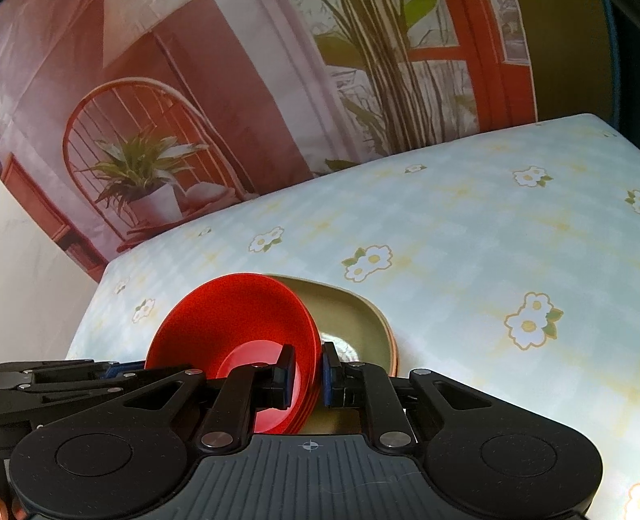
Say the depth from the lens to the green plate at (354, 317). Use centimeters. 18.0 cm
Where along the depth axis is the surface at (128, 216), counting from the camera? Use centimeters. 61.4 cm
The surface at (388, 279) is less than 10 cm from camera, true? No
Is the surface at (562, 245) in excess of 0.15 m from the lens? Yes
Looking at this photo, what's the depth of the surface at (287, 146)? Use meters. 0.476 m
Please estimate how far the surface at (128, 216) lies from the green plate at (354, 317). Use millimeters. 656 mm
